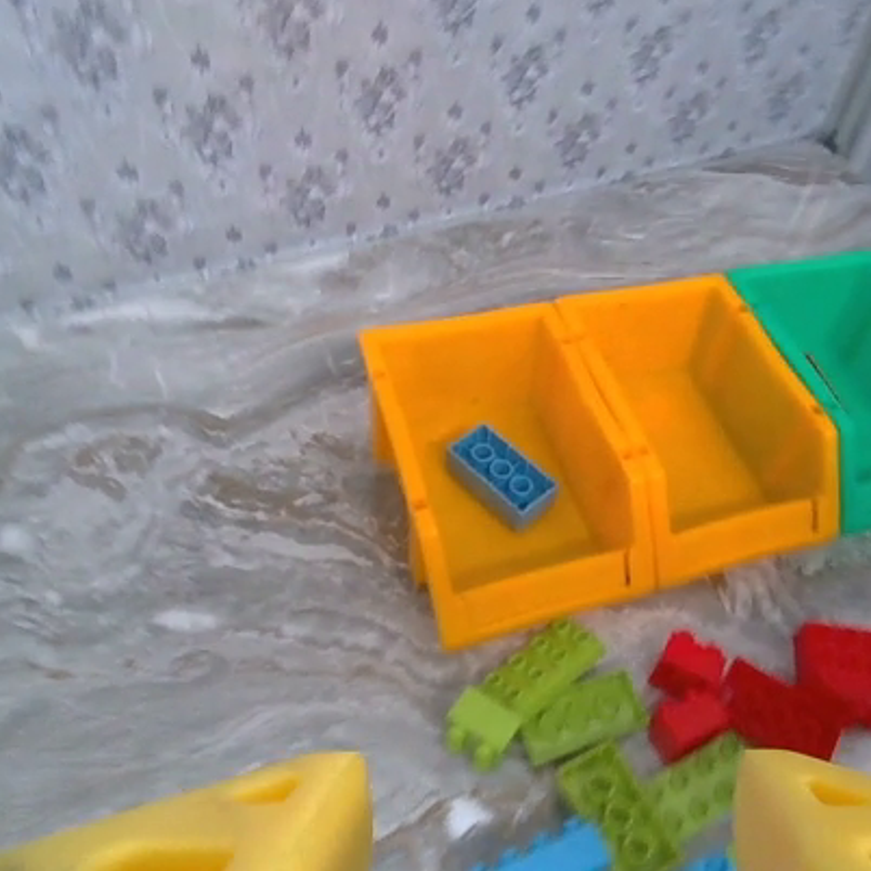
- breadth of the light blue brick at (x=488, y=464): 38 mm.
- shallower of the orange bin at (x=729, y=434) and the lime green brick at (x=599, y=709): The lime green brick.
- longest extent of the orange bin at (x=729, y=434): 182 mm.
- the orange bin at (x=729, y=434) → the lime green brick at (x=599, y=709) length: 220 mm.
